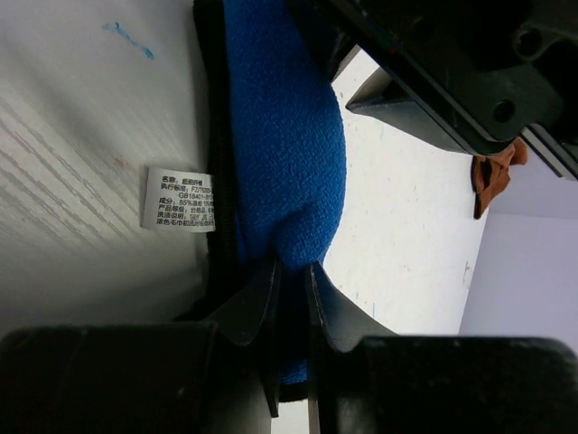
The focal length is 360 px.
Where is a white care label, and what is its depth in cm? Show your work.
Pixel: (179, 196)
Edges: (177, 230), (185, 172)
Apparent size = sqrt((185 - 177)^2 + (230 - 172)^2) = 59 px
Actual size ≈ 2.1 cm
Distance = focal length * actual size / apparent size = 360 * 2.1 / 59 = 12.8 cm
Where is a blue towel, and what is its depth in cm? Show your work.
Pixel: (285, 117)
Edges: (237, 193), (344, 186)
Apparent size = sqrt((344 - 237)^2 + (193 - 186)^2) = 107 px
Actual size ≈ 4.1 cm
Distance = focal length * actual size / apparent size = 360 * 4.1 / 107 = 13.8 cm
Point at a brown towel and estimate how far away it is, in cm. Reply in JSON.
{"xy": [490, 176], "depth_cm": 64.9}
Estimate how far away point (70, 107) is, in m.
0.094
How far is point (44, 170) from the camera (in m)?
0.091
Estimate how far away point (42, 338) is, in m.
0.033
